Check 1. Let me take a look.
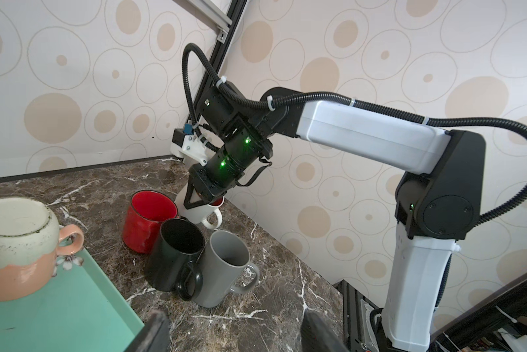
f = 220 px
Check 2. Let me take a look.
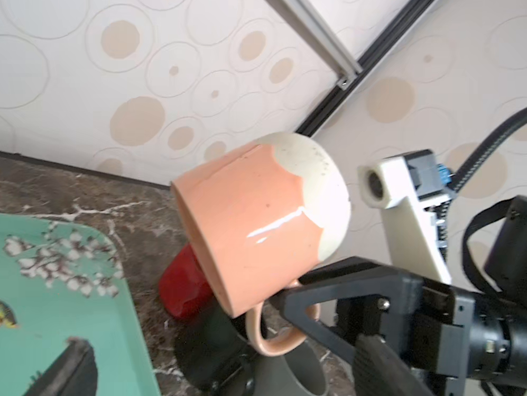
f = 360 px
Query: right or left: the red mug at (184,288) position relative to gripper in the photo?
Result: Left
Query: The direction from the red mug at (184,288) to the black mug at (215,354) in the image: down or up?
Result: Down
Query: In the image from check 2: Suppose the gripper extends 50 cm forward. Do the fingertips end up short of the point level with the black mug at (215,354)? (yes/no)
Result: No
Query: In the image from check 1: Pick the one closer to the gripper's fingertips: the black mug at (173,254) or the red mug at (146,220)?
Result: The black mug
